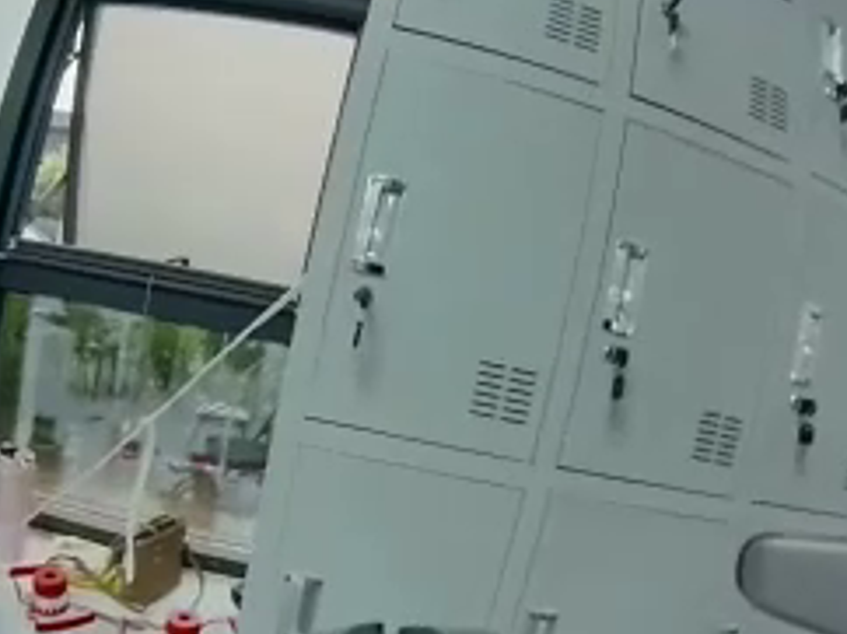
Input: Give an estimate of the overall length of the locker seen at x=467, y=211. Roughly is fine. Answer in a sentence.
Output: The longest visible dimension of the locker seen at x=467, y=211 is 16 inches.
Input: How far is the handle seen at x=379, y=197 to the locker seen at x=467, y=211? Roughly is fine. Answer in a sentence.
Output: The locker seen at x=467, y=211 lies at a distance from the handle seen at x=379, y=197 of about 4 inches.
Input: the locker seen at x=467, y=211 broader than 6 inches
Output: Yes.
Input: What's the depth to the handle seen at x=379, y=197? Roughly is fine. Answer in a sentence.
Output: The camera sees the handle seen at x=379, y=197 at a depth of 22 inches.
